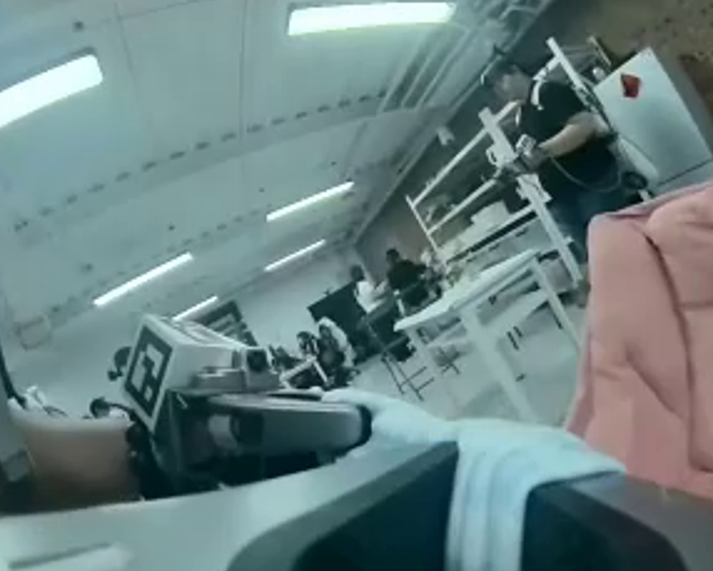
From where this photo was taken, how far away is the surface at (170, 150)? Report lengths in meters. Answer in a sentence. I'd say 3.19 meters.
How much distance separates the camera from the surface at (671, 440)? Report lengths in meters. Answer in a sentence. I'd say 0.42 meters.
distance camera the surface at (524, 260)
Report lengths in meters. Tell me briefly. Looks like 1.69 meters.
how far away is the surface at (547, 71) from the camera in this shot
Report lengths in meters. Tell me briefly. Close to 2.31 meters.
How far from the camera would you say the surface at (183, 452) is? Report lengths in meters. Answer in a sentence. I'd say 0.24 meters.
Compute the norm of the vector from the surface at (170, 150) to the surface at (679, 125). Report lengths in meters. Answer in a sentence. It's about 3.95 meters.
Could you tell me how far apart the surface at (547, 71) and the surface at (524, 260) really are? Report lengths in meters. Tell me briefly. Approximately 1.73 meters.
